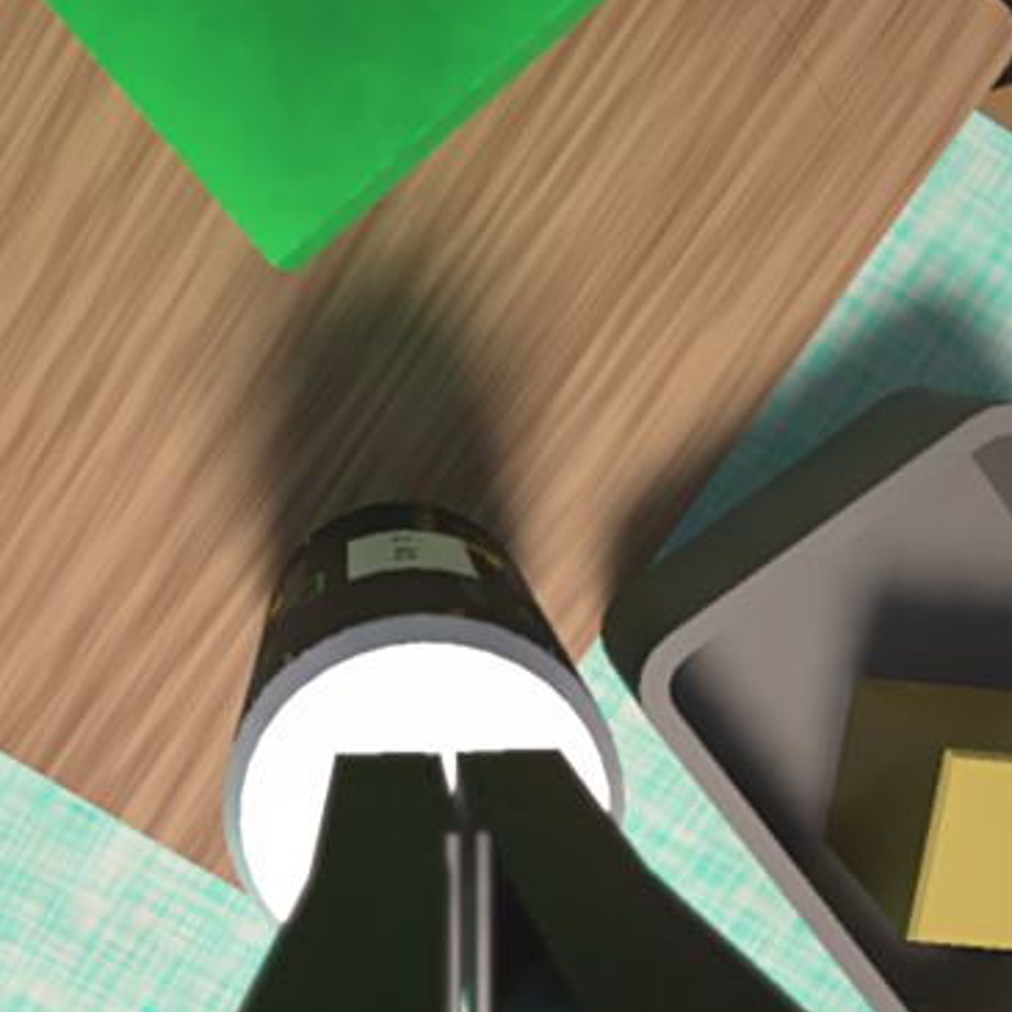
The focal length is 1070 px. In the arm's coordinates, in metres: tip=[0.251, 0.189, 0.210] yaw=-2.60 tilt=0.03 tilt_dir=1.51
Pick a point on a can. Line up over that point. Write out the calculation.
Can: pixel (394, 676)
Going straight down, the gripper lands at: (386, 483)
Error right in the picture: about -0.002 m
Error up in the picture: about -0.014 m
Picture right, in the arm's axes = (cos(yaw), sin(yaw)) = (cos(-2.60), sin(-2.60)) = (-0.857, -0.516)
Picture up, in the arm's axes = (-sin(yaw), cos(yaw)) = (0.516, -0.857)
Move = error right * picture right + error up * picture up = -0.002 * (-0.857, -0.516) + (-0.014) * (0.516, -0.857) = (-0.006, 0.013) m
Target = tip + move = (0.251, 0.189) + (-0.006, 0.013) = (0.245, 0.202) m
Length of the move = sqrt((-0.006)^2 + 0.013^2) = 0.014 m
Lined up before moving (within 0.02 m)? 0.014 < 0.02, so yes
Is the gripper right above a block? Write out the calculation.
Block: pixel (985, 817)
Going straight down, the gripper lands at: (386, 483)
Error right in the picture: about 0.140 m
Error up in the picture: about -0.072 m
Picture right, in the arm's axes = (cos(yaw), sin(yaw)) = (cos(-2.60), sin(-2.60)) = (-0.857, -0.516)
Picture up, in the arm's axes = (-sin(yaw), cos(yaw)) = (0.516, -0.857)
Move = error right * picture right + error up * picture up = 0.140 * (-0.857, -0.516) + (-0.072) * (0.516, -0.857) = (-0.157, -0.011) m
Target = tip + move = (0.251, 0.189) + (-0.157, -0.011) = (0.094, 0.178) m
Length of the move = sqrt((-0.157)^2 + (-0.011)^2) = 0.157 m
Lined up (within 0.02 m)? 0.157 >= 0.02, so no
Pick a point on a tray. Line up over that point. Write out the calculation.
Tray: pixel (969, 615)
Going straight down, the gripper lands at: (386, 483)
Error right in the picture: about 0.161 m
Error up in the picture: about -0.039 m
Picture right, in the arm's axes = (cos(yaw), sin(yaw)) = (cos(-2.60), sin(-2.60)) = (-0.857, -0.516)
Picture up, in the arm's axes = (-sin(yaw), cos(yaw)) = (0.516, -0.857)
Move = error right * picture right + error up * picture up = 0.161 * (-0.857, -0.516) + (-0.039) * (0.516, -0.857) = (-0.158, -0.050) m
Target = tip + move = (0.251, 0.189) + (-0.158, -0.050) = (0.093, 0.139) m
Length of the move = sqrt((-0.158)^2 + (-0.050)^2) = 0.166 m
Lined up before moving (within 0.02 m)? 0.166 >= 0.02, so no
